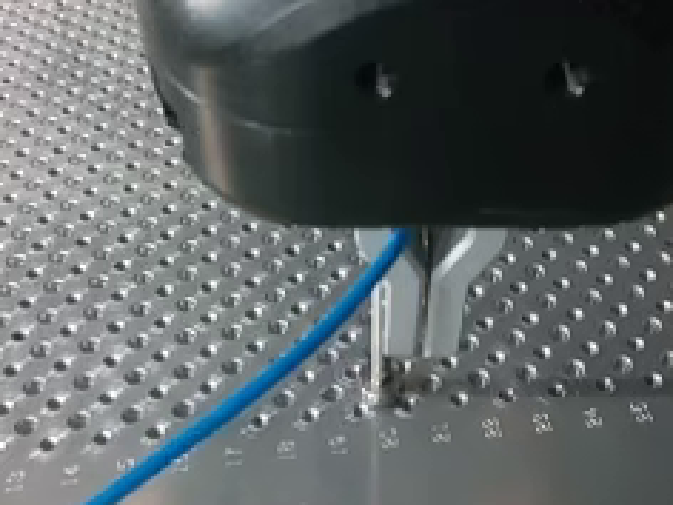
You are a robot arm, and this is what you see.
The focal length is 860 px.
- depth of the surface at (152, 363)
Options: 17.5 centimeters | 36.2 centimeters | 75.0 centimeters
- 36.2 centimeters
- From where this photo was taken, how far away is the surface at (651, 286)?
Options: 38.8 centimeters | 21.7 centimeters
- 38.8 centimeters
- From this vantage point, how far off is the surface at (18, 243)?
Options: 27.9 centimeters | 42.3 centimeters
- 42.3 centimeters
- Depth check: is the surface at (280, 238) in front of the surface at (269, 423) from the camera's point of view?
Options: No | Yes
- No
- What distance is the surface at (511, 238) from the camera at?
Options: 85.4 centimeters | 41.5 centimeters
- 41.5 centimeters
- Distance of the surface at (477, 332) from the lens?
Options: 16.8 centimeters | 55.0 centimeters | 25.0 centimeters | 37.1 centimeters
- 37.1 centimeters
